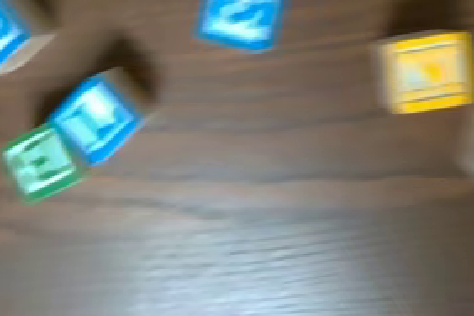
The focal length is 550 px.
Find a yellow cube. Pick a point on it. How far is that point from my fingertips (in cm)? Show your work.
Where the fingertips would meet: pixel (224, 285), depth ≈ 9.5 cm
Yellow cube: pixel (426, 61), depth ≈ 22.4 cm
Forward = object depth − fingertip depth = 22.4 − 9.5 = 12.9 cm
Right of the fingertips ≈ 8.3 cm
Down from the fingertips ≈ -4.5 cm
Total distance = √(forward² + right² + down²) = √(12.9² + 8.3² + (-4.5)²) = 16.0 cm
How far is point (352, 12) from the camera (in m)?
0.254
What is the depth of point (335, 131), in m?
0.262
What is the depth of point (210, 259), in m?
0.278
